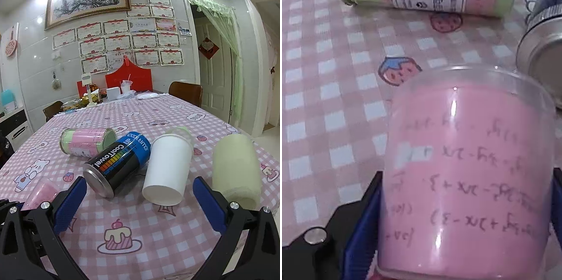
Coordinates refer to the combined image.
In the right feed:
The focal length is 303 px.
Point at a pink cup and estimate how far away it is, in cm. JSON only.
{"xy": [469, 178], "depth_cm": 8.5}
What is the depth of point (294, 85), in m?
0.17
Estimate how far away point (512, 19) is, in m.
0.24
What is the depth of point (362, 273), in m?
0.07
